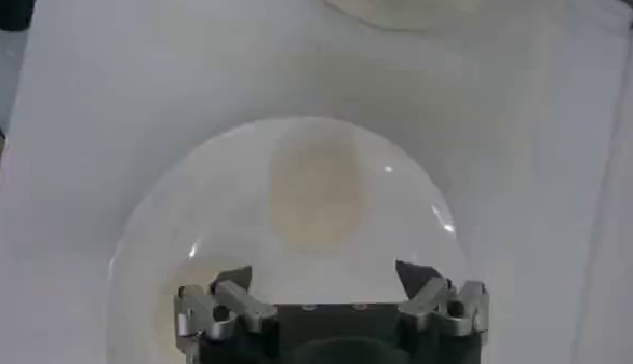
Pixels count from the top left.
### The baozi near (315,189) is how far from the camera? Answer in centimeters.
Looks like 30.7 cm.

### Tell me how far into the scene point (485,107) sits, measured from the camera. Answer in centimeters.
Maybe 36.4 cm.

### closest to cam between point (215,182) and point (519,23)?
Going with point (215,182).

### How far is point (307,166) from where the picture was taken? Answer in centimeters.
That's 30.3 cm.

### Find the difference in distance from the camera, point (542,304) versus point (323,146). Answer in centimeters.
Point (542,304) is farther by 8.5 cm.

